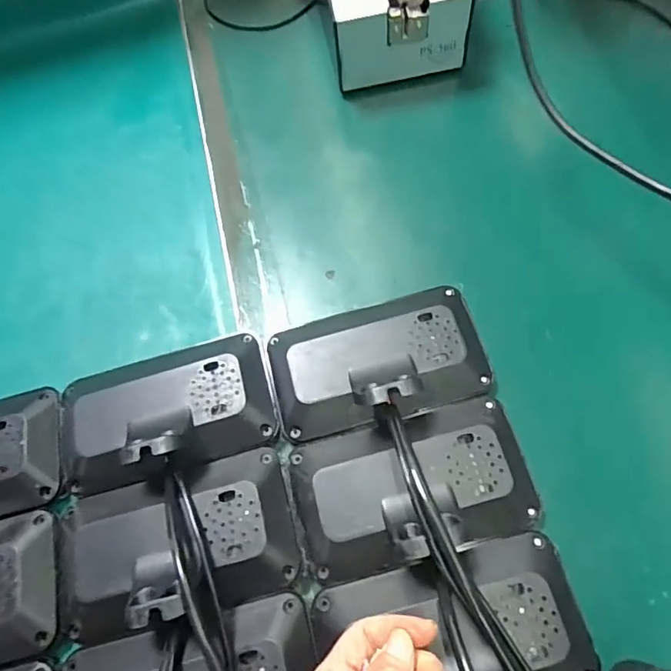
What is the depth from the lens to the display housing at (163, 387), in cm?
37.6
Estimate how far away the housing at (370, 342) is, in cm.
38.1
